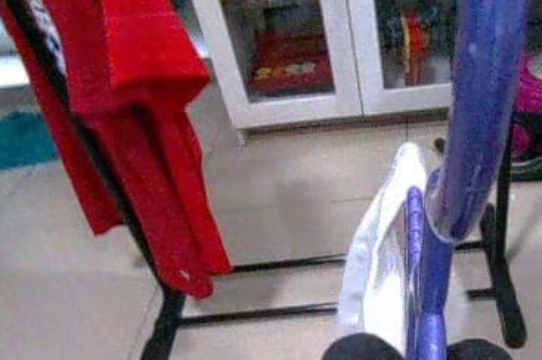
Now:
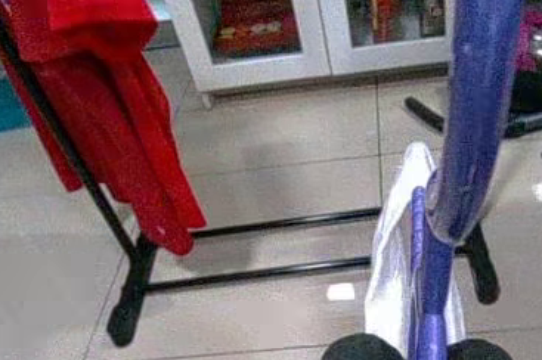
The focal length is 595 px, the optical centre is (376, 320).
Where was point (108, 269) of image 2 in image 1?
[142, 304]
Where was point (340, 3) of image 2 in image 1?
[373, 46]
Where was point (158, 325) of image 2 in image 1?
[189, 359]
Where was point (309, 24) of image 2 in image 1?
[343, 65]
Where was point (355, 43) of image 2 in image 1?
[387, 85]
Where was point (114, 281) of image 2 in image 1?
[147, 315]
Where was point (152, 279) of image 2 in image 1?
[185, 313]
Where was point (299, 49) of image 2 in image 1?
[332, 89]
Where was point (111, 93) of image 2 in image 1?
[156, 140]
